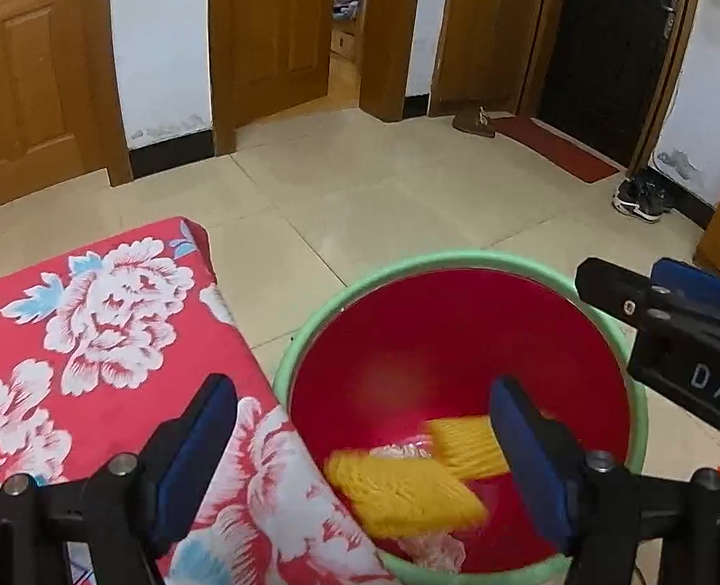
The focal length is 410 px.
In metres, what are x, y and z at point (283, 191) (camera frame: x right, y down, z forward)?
(-0.266, -0.346, 1.379)

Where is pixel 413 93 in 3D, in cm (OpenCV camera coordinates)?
(27.2, -102.0, 193.0)

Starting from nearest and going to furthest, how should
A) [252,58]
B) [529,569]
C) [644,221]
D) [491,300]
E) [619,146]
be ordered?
1. [529,569]
2. [491,300]
3. [644,221]
4. [252,58]
5. [619,146]

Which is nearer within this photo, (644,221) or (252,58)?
(644,221)

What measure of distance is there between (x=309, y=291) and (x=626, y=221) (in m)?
1.358

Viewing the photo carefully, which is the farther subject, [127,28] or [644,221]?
[644,221]

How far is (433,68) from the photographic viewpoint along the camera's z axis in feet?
6.151

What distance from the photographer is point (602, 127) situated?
196.6 cm

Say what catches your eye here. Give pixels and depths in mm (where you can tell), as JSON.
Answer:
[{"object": "bench", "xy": [37, 365], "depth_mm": 193}, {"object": "yellow foam nets", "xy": [407, 492]}, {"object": "red tub", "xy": [635, 418], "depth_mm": 212}]

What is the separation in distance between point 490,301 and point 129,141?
1.479 m

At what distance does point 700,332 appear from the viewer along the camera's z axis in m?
0.072

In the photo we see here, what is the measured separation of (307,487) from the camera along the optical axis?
0.168 meters

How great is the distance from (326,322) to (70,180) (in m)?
1.672

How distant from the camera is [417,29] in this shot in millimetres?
1663

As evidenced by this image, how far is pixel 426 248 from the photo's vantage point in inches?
47.65

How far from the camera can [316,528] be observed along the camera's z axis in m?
0.155

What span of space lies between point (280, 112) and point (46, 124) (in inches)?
46.08

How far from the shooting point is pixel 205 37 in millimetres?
1201
